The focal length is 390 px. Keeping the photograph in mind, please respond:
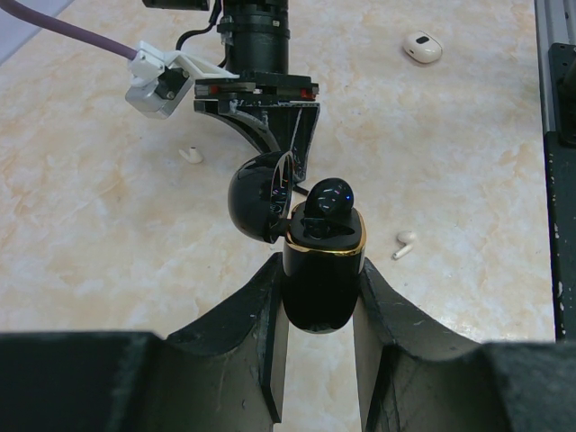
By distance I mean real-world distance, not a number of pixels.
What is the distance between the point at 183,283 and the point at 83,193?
0.523 feet

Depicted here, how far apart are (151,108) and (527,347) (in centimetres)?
30.5

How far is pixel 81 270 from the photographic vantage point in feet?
1.237

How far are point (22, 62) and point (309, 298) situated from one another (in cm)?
62.2

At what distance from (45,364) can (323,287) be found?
7.2cm

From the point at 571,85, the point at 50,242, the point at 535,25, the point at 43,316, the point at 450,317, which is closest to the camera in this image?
the point at 450,317

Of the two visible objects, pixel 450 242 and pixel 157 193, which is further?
pixel 157 193

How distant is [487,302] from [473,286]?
0.018 meters

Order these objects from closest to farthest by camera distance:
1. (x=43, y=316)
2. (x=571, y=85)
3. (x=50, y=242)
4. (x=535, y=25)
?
(x=43, y=316) → (x=50, y=242) → (x=571, y=85) → (x=535, y=25)

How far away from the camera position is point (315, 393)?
1.008 feet

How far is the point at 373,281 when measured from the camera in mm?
112

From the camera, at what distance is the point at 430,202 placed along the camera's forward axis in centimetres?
39.9

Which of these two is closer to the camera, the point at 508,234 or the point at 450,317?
the point at 450,317

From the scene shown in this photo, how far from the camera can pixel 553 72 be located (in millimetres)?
489

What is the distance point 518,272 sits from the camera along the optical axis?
0.351 m

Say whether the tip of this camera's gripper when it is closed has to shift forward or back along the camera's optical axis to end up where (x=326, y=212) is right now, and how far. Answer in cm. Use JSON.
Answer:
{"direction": "back", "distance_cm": 3.5}

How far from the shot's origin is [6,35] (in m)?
0.581

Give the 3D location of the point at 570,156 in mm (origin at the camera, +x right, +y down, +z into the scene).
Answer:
(327, -69, 421)

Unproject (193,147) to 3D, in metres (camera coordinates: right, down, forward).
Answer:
(-0.107, -0.079, 0.455)

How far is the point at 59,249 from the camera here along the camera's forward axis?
0.390 m

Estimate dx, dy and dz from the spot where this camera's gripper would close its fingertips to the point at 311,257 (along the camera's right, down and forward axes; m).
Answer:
(-0.006, -0.009, -0.053)

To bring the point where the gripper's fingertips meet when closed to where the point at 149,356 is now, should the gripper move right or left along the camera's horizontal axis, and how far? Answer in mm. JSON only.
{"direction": "left", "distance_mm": 26}

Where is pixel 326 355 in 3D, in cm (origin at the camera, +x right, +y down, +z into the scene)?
(3.2, 11.7, 32.2)

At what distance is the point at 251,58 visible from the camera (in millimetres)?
332

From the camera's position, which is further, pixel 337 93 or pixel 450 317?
pixel 337 93

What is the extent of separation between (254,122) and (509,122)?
324mm

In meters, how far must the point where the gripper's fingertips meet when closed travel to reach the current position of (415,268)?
0.239
